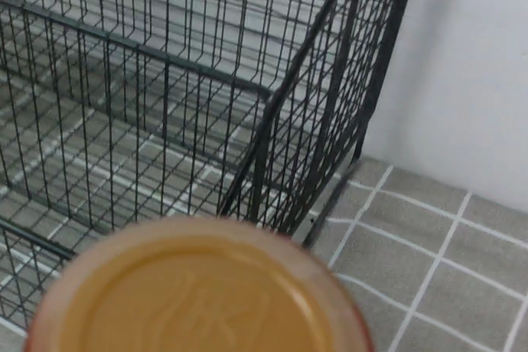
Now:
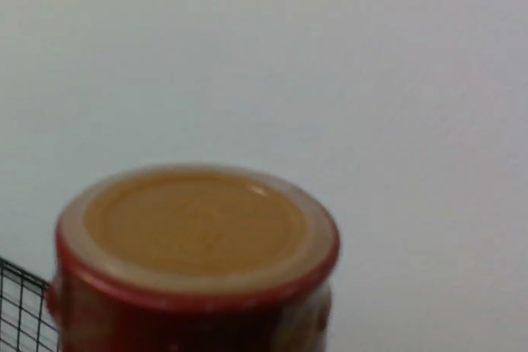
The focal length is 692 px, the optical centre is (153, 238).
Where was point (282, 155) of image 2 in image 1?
out of view
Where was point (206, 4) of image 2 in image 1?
out of view
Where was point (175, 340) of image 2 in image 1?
moved
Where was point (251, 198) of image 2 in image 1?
moved
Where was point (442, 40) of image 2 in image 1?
out of view
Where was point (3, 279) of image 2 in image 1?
out of view
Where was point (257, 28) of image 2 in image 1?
out of view
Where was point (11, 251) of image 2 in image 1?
out of view
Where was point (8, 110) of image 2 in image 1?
out of view
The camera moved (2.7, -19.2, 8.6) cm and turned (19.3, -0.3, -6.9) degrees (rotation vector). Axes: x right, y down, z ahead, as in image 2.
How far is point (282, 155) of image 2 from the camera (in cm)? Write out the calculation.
In image 1: out of view, so can't triangulate
Estimated depth ~ 22.8 cm
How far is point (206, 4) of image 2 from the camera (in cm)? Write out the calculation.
In image 1: out of view, so can't triangulate
Estimated depth ~ 22.5 cm
